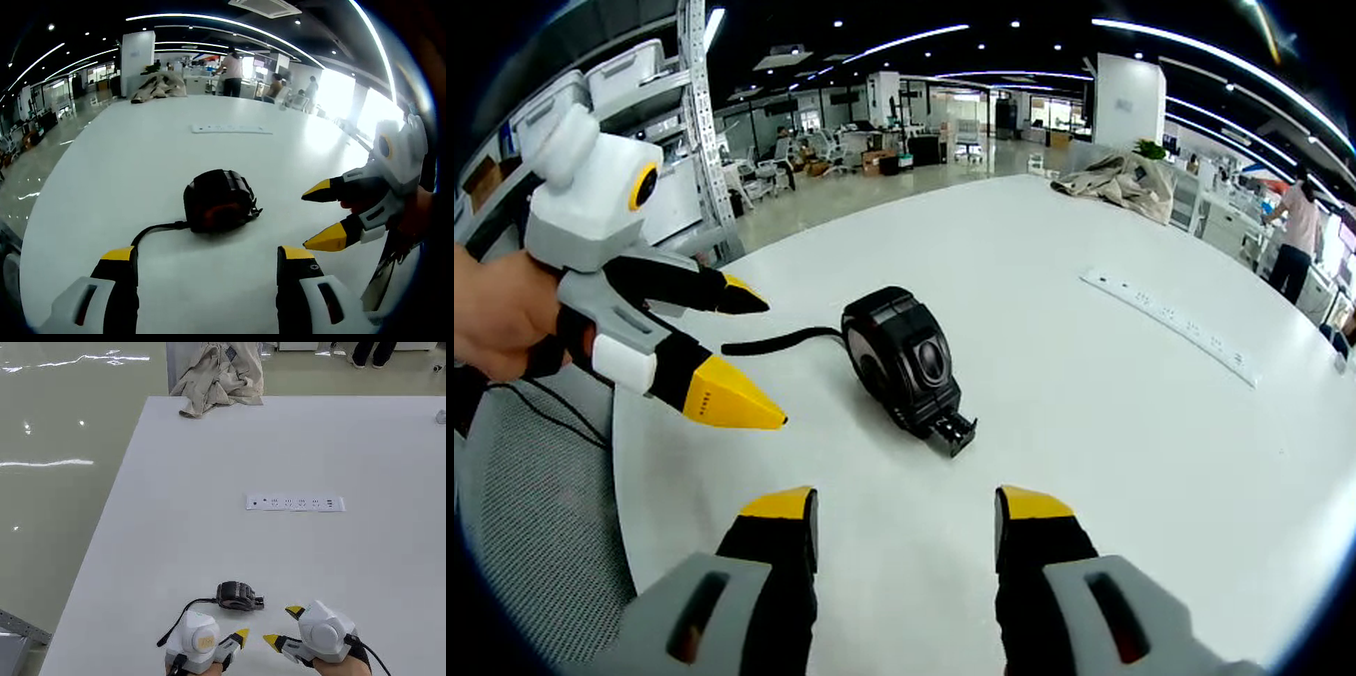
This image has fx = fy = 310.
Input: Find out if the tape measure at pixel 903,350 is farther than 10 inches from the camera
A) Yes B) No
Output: B
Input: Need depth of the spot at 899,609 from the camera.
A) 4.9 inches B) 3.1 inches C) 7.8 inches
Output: A
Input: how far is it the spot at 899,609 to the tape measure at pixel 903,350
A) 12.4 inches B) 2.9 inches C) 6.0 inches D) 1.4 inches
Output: C
